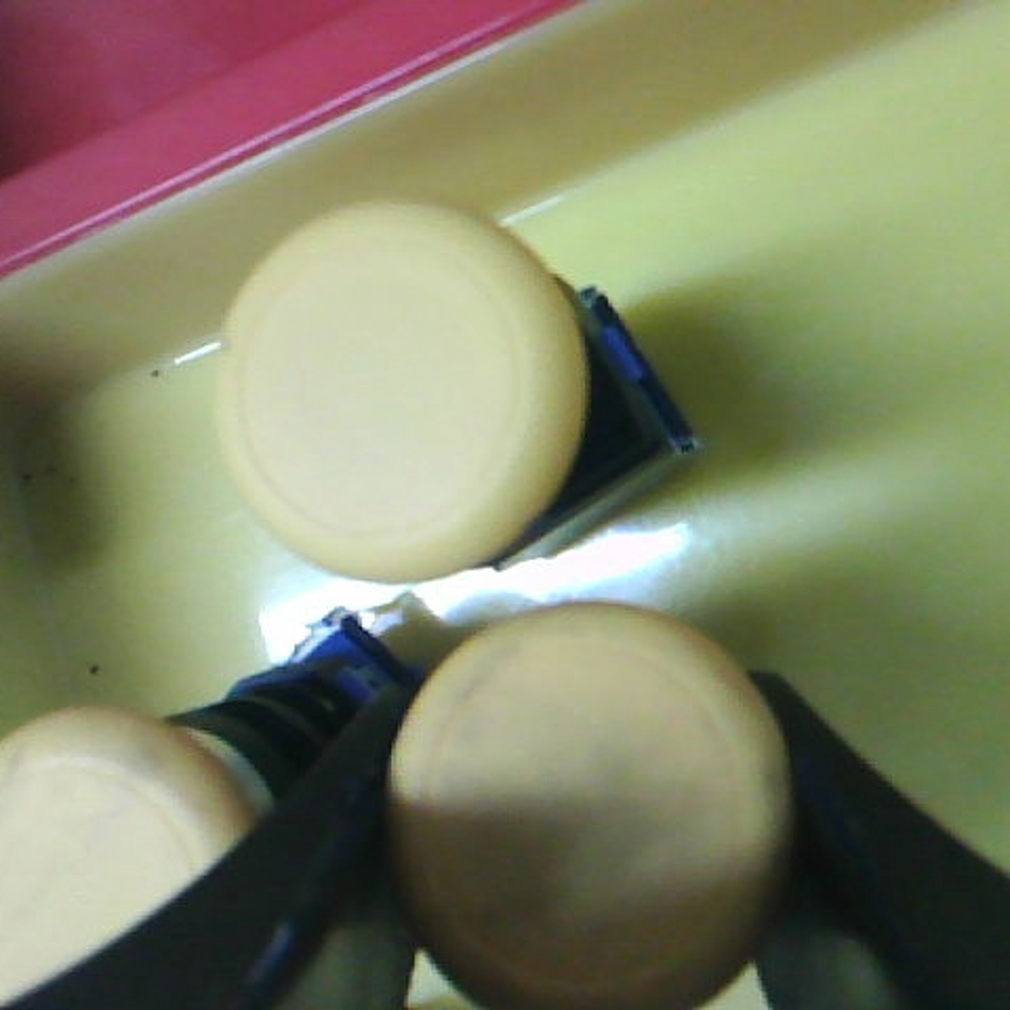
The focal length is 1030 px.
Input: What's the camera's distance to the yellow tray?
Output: Around 16.4 centimeters.
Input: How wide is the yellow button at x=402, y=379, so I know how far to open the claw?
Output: I'd say 3.7 centimeters.
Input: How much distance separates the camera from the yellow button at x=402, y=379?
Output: Approximately 10.0 centimeters.
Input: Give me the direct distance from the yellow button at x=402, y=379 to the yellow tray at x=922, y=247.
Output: 10.0 centimeters
